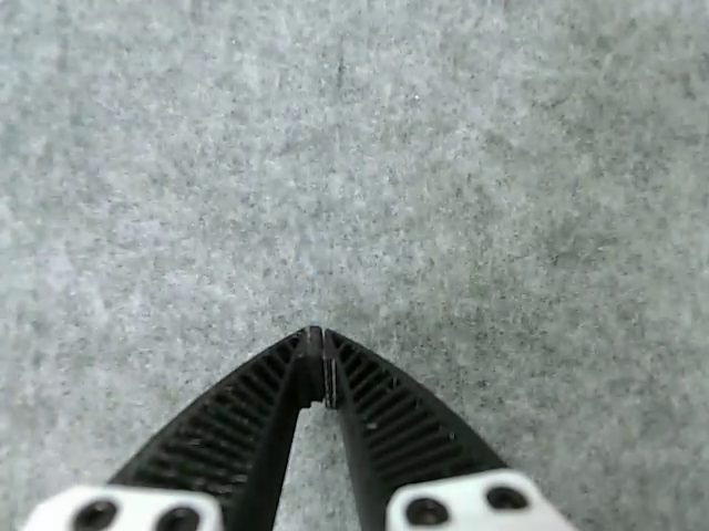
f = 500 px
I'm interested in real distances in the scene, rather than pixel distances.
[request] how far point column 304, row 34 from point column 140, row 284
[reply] Approximately 8.4 centimeters.
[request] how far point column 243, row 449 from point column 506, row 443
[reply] Approximately 7.4 centimeters.
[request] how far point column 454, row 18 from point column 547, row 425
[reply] Approximately 11.2 centimeters.
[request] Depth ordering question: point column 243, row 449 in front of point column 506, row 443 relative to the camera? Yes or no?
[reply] Yes.
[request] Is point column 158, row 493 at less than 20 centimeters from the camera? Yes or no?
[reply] Yes.
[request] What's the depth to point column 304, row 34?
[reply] Approximately 14.3 centimeters.
